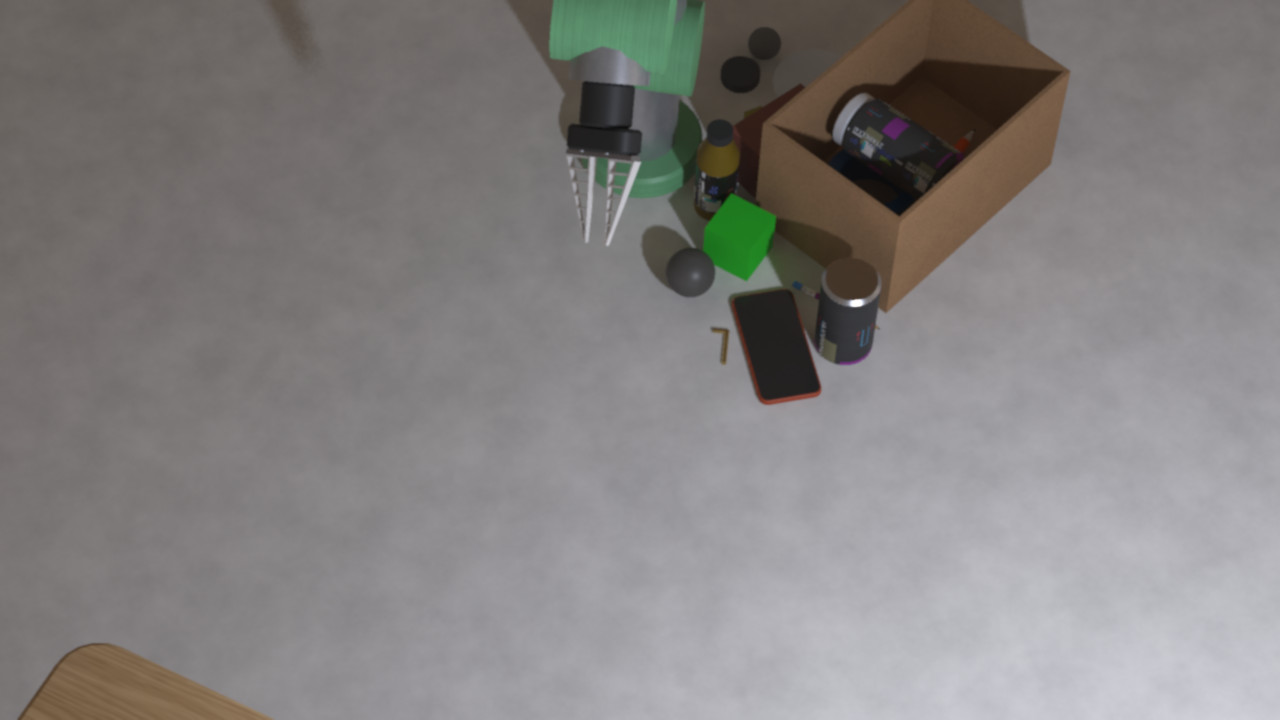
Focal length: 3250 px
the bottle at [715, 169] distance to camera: 12.1 feet
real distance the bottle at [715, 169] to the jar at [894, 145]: 0.7 feet
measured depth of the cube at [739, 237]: 12.1 feet
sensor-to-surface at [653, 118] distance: 12.1 feet
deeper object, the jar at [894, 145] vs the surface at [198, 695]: the jar at [894, 145]
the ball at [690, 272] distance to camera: 12.0 feet
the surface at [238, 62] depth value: 12.7 feet
